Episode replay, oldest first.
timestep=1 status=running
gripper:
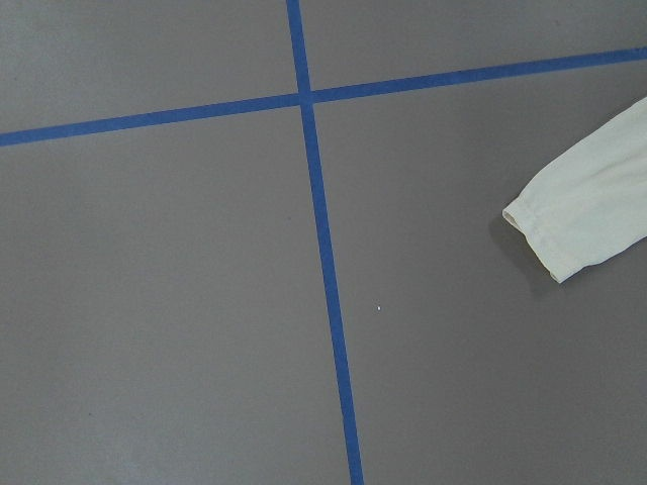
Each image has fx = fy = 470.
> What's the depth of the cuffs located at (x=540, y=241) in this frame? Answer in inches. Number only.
14.0
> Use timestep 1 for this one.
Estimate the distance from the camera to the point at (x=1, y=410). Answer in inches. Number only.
14.7
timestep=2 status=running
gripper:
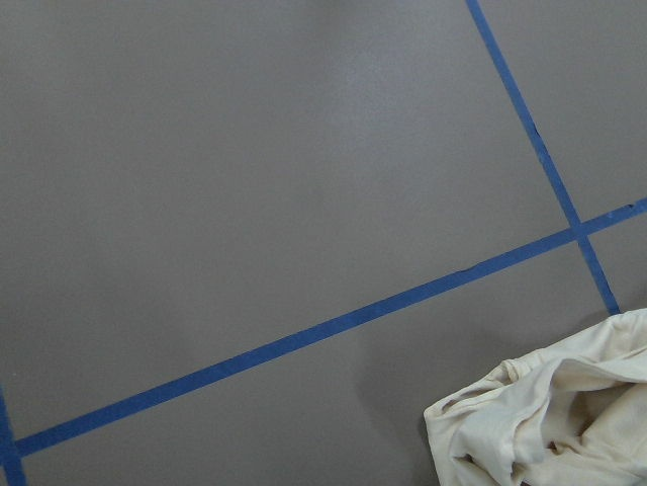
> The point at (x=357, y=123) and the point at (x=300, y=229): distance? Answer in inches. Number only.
3.5
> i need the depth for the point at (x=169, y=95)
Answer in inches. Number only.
12.5
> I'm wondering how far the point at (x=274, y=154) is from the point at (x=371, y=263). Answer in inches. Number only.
3.9
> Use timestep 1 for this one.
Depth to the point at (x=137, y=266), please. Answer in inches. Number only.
14.6
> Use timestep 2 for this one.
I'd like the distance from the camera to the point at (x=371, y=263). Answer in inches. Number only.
12.6
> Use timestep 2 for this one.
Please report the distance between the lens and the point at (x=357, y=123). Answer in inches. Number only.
13.2
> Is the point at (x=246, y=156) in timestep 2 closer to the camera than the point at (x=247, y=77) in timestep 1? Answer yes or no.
Yes.
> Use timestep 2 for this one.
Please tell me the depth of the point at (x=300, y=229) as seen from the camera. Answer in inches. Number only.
12.4
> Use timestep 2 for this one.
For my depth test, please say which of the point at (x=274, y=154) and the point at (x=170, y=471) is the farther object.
point at (x=274, y=154)
